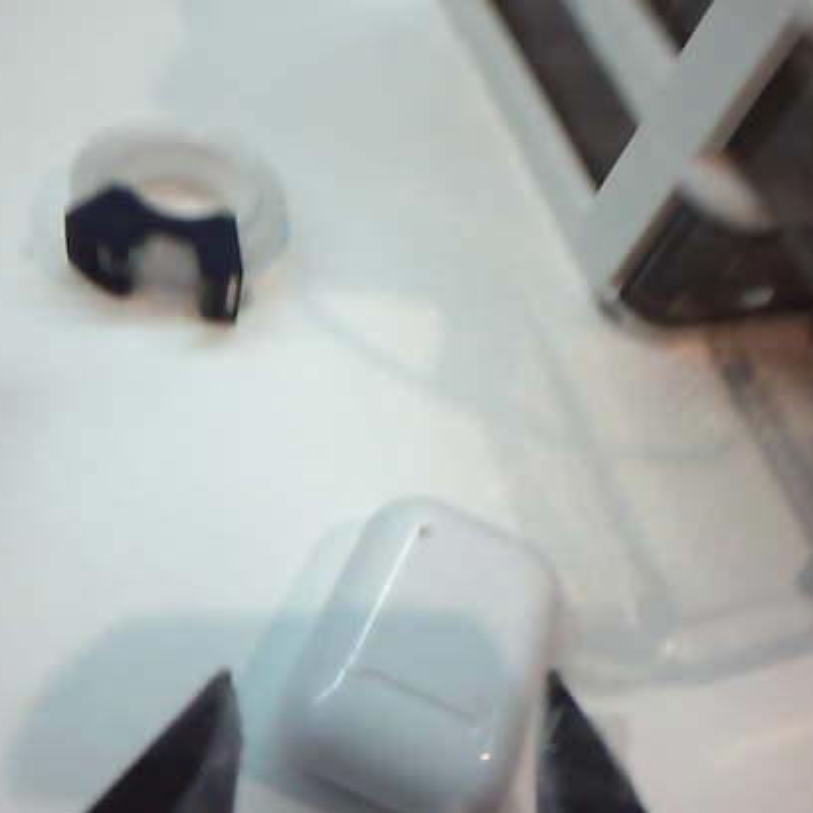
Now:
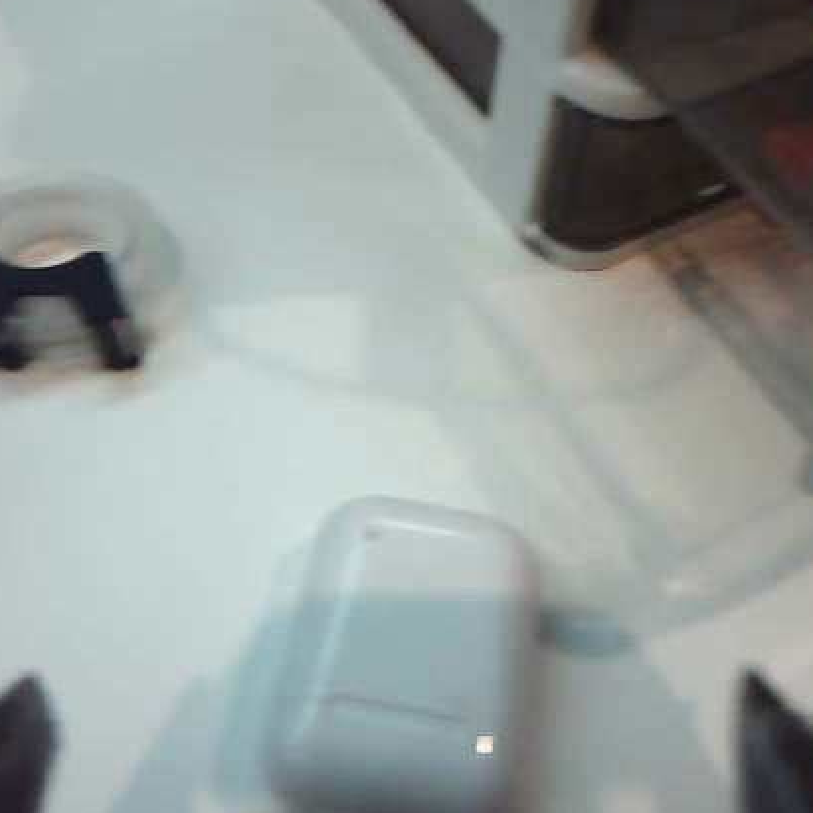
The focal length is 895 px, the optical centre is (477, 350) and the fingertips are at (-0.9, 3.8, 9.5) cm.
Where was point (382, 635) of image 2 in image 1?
[418, 625]
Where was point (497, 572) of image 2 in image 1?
[527, 594]
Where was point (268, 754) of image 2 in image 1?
[291, 708]
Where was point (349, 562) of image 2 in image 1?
[400, 552]
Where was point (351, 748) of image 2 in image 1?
[371, 721]
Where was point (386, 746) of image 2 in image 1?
[403, 726]
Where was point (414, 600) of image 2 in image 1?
[451, 600]
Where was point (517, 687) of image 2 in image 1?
[527, 702]
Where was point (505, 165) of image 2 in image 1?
[604, 232]
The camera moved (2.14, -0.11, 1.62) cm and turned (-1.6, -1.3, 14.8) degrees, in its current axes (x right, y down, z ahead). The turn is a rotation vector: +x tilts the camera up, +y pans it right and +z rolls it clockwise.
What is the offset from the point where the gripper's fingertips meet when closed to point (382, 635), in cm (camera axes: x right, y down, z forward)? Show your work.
In image 1: (418, 625)
Lens distortion: small
With the camera's turn undone = (418, 625) rotated by (1.6, 1.3, -14.8) degrees = (507, 601)
Parallax in x = 507 - 382 = 125 px
Pixels from centre = 507 - 477 = 30 px
Depth = (focal length · move right - pixels from centre · move ahead) / parallax = (895 · 2.14 - 30 · 1.62) / 125 = (1915.3 - 48.6) / 125 = 1866.7 / 125 = 14.9 cm
Right of the camera = (x - centre x) · depth / focal length = (382 - 477) · 14.9 / 895 = -1.6 cm
Down from the camera = (y - centre y) · depth / focal length = (635 - 350) · 14.9 / 895 = 4.7 cm
From the fingertips = (right, down, depth) - fingertips = (-1.6, 4.7, 14.9) - (-0.9, 3.8, 9.5) = (-0.7, 0.9, 5.4) cm
Between the fingers? no
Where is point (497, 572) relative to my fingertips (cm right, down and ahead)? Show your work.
In image 1: (527, 594)
Lens distortion: small
With the camera's turn undone = (527, 594) rotated by (1.6, 1.3, -14.8) degrees = (604, 545)
Parallax in x = 604 - 497 = 107 px
Pixels from centre = 604 - 477 = 127 px
Depth = (focal length · move right - pixels from centre · move ahead) / parallax = (895 · 2.14 - 127 · 1.62) / 107 = (1915.3 - 205.74) / 107 = 1709.56 / 107 = 16.0 cm
Right of the camera = (x - centre x) · depth / focal length = (497 - 477) · 16.0 / 895 = 0.4 cm
Down from the camera = (y - centre y) · depth / focal length = (572 - 350) · 16.0 / 895 = 4.0 cm
From the fingertips = (right, down, depth) - fingertips = (0.4, 4.0, 16.0) - (-0.9, 3.8, 9.5) = (1.3, 0.2, 6.5) cm
Between the fingers? no
